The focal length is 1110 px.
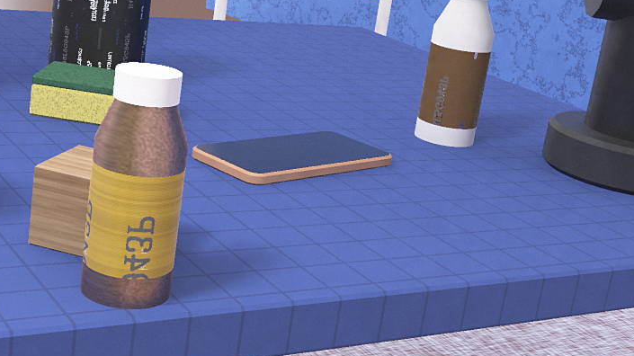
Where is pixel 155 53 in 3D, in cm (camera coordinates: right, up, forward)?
(-15.8, 12.2, 107.7)

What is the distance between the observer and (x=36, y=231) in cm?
55.9

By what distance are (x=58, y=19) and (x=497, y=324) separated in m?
0.44

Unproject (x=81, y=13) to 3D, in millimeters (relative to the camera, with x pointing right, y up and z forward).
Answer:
(-182, 127, 851)

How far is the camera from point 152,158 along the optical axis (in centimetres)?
48.7

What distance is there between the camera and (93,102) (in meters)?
0.79

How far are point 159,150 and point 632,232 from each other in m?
0.38

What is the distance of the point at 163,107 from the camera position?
0.49 metres

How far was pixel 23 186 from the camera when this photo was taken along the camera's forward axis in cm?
64.6

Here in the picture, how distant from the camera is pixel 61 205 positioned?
1.809 ft

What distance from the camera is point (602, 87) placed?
33.84 inches

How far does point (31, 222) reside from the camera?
1.831 ft
